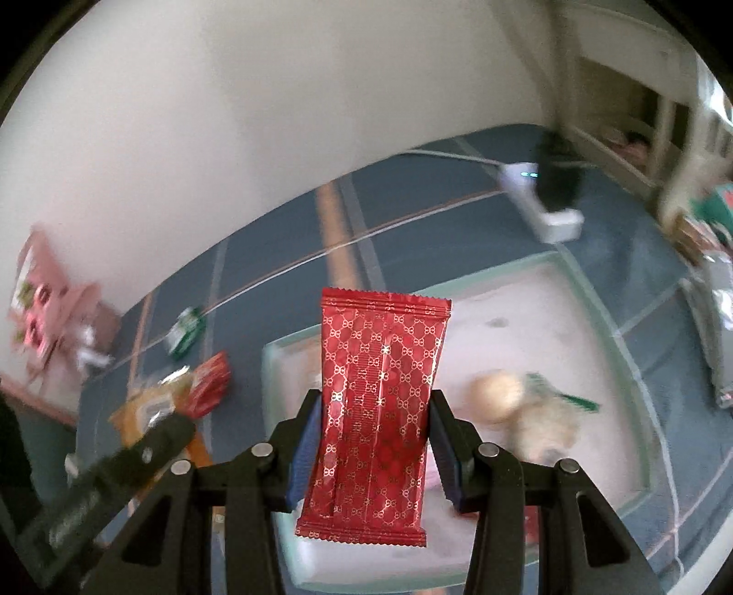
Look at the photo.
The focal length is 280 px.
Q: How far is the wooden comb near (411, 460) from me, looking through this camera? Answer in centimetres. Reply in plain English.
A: I'd need a view that shows the wooden comb, and this one doesn't.
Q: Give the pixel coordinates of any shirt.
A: I'd need a view that shows the shirt, and this one doesn't.
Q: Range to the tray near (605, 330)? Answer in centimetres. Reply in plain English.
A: Maybe 17.7 cm.
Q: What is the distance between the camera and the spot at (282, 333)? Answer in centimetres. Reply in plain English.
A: The spot at (282, 333) sits about 30.1 cm away.
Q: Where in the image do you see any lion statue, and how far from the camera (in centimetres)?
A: No lion statue in view, so I can't say.
